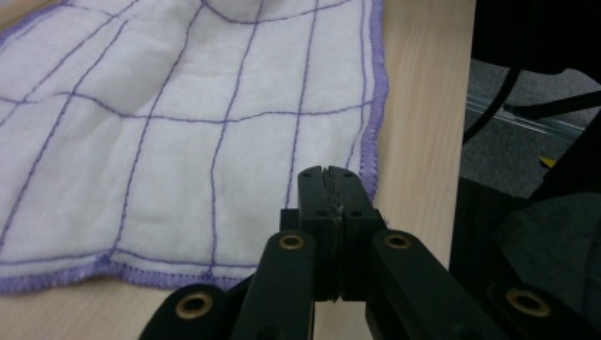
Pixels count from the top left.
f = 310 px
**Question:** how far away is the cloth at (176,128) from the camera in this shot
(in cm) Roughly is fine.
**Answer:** 17cm

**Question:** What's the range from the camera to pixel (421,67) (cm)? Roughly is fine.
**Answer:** 23cm

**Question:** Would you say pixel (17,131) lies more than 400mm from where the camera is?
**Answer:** no

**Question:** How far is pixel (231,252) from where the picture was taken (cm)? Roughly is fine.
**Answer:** 14cm

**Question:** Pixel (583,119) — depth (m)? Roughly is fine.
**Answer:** 1.24m

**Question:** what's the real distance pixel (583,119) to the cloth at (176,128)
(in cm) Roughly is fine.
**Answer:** 163cm

